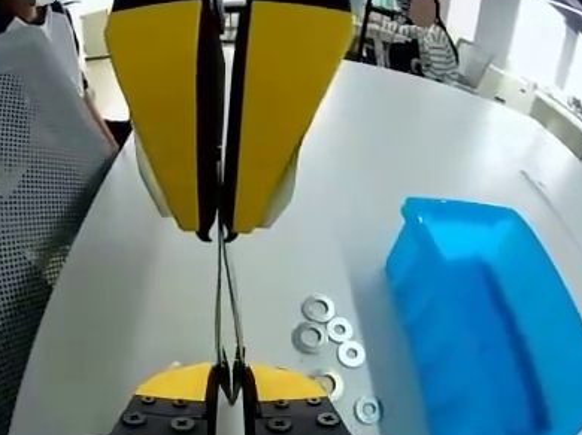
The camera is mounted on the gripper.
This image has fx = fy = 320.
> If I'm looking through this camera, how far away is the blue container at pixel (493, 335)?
17.7 cm
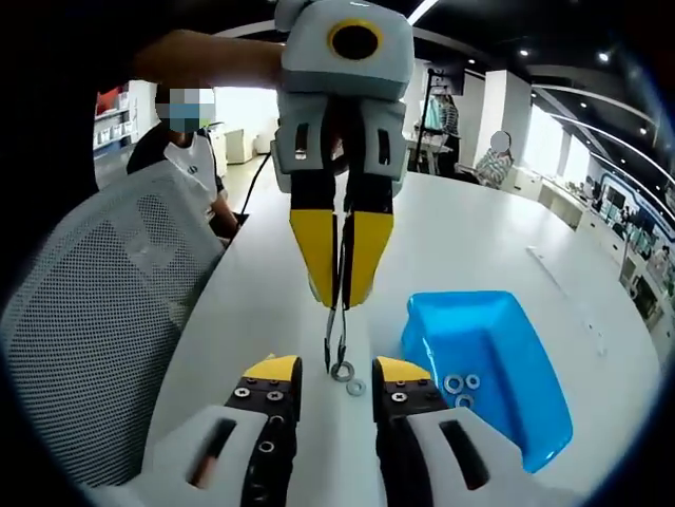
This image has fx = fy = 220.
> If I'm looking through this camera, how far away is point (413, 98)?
294.0 cm
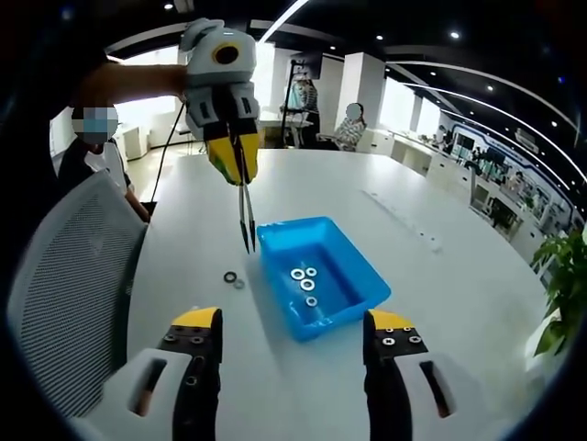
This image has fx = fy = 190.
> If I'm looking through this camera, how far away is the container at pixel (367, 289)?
23.4 cm
